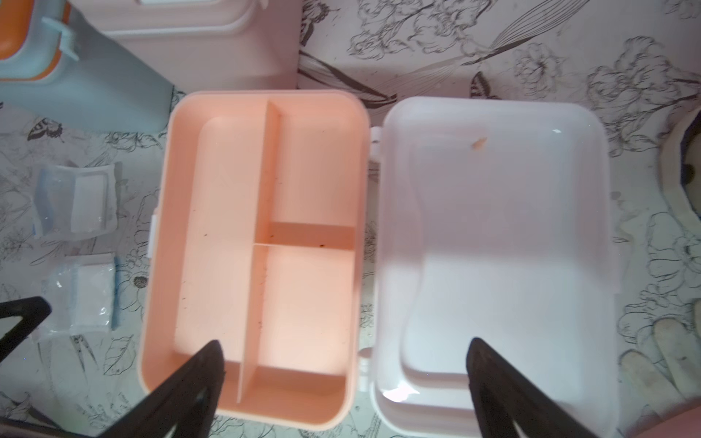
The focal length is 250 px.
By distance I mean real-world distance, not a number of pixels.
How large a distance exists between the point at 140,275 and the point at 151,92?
223mm

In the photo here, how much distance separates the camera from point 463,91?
301 mm

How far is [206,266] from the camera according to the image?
19.9 cm

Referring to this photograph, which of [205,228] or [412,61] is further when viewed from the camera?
[412,61]

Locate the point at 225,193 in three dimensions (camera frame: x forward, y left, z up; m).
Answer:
(0.202, 0.096, 0.016)

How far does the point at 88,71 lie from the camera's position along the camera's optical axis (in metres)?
0.241

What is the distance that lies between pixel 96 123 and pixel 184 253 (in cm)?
25.8

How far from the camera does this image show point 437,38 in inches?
12.28

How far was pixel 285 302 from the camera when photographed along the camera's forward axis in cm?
19.2

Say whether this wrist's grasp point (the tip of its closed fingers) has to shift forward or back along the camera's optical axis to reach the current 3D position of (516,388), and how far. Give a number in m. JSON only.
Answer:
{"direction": "back", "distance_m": 0.025}

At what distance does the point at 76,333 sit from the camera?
32.8 cm

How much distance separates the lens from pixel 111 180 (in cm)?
34.7

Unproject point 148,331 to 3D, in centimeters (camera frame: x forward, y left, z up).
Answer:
(18.2, 14.4, -8.1)

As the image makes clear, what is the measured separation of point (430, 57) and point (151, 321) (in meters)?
0.383

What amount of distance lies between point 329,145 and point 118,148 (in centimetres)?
35.1

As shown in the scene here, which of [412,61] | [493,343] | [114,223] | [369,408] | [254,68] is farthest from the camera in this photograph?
[114,223]

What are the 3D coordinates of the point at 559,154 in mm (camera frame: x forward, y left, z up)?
(160, -140, 36)

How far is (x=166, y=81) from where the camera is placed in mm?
336

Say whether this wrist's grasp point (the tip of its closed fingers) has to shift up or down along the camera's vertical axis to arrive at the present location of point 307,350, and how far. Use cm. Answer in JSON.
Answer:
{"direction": "down", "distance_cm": 4.5}

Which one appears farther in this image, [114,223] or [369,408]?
[114,223]

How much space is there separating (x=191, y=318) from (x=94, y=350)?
10.32 inches

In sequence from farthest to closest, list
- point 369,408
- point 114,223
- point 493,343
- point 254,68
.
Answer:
point 114,223, point 369,408, point 254,68, point 493,343

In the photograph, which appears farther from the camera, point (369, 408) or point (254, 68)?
point (369, 408)

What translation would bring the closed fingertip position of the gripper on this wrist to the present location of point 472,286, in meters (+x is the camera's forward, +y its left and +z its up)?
(0.075, -0.089, 0.004)

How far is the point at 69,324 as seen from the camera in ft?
1.071

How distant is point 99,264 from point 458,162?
452 mm

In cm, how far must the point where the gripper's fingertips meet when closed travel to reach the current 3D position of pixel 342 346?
9.5
